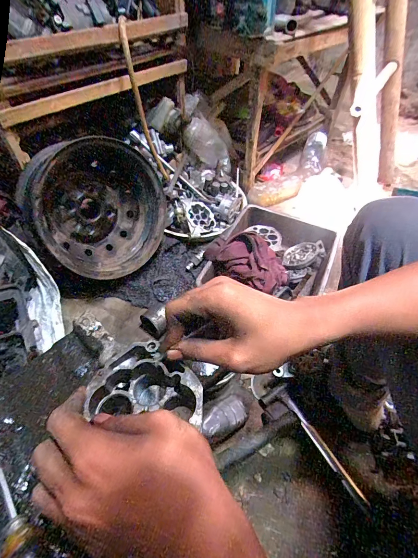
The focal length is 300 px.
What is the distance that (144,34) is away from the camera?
0.801m

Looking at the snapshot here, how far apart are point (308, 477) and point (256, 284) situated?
0.425 meters

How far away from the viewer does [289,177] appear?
1225mm

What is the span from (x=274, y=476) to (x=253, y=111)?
0.980 meters

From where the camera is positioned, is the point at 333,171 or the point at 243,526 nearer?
the point at 243,526

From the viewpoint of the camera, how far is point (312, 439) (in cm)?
62.4

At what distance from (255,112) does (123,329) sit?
0.766 meters

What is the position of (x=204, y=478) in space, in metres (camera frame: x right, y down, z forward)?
(-0.003, 0.123, 0.183)

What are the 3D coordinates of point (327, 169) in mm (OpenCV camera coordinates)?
(569, -525, 1414)

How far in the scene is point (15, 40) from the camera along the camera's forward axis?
60.8cm

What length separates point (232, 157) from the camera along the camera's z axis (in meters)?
1.069

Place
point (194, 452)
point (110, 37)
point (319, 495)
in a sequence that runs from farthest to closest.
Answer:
1. point (110, 37)
2. point (319, 495)
3. point (194, 452)

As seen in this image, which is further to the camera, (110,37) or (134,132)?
(134,132)

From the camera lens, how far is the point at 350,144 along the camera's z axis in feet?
4.421

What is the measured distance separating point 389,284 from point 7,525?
0.389 m

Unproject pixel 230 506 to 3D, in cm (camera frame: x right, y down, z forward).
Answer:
(1.3, 13.6, 17.7)

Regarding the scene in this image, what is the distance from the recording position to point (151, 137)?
97.3cm

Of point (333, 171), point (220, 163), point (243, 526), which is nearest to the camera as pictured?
point (243, 526)

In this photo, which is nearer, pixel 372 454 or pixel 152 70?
pixel 372 454

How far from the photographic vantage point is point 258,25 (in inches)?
28.63

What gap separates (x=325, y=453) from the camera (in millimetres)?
613

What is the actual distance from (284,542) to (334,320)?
1.738 ft

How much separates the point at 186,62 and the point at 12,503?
1047mm
